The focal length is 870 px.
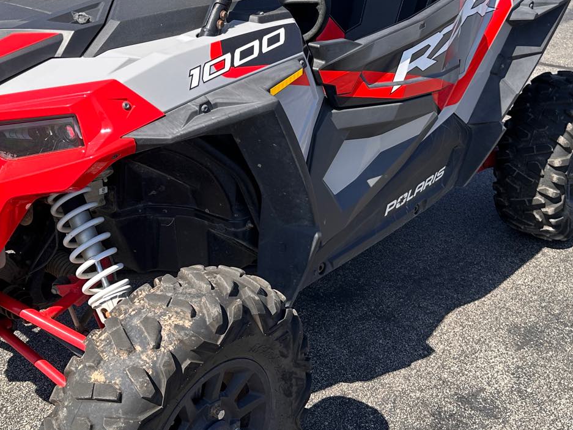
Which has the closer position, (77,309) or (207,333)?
(207,333)

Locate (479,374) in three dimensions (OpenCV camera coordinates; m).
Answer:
(0.72, 0.59, 3.36)

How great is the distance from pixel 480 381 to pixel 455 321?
1.36 feet

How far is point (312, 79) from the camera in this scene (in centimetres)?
278

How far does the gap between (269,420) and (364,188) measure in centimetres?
95

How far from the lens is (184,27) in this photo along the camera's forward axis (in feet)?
8.09

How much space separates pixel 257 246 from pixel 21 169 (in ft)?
3.33

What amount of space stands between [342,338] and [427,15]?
1.31 m

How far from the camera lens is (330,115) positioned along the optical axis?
115 inches

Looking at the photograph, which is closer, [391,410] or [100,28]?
[100,28]

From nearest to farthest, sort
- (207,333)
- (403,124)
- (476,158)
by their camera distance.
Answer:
(207,333), (403,124), (476,158)

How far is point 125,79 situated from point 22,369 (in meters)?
1.51

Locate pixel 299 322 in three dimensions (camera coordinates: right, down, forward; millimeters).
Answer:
(35, 307, 2540)

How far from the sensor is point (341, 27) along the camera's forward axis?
4045mm

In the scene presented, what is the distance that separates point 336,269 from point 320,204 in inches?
31.9

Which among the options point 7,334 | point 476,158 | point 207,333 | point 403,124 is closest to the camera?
point 207,333

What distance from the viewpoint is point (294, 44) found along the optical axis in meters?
2.64

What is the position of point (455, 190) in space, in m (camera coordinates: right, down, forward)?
(0.81, -0.12, 4.20)

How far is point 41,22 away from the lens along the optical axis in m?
2.36

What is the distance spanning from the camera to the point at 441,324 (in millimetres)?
3664

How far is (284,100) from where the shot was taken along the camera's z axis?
263cm

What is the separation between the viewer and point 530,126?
4154 mm

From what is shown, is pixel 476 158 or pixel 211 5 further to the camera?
pixel 476 158
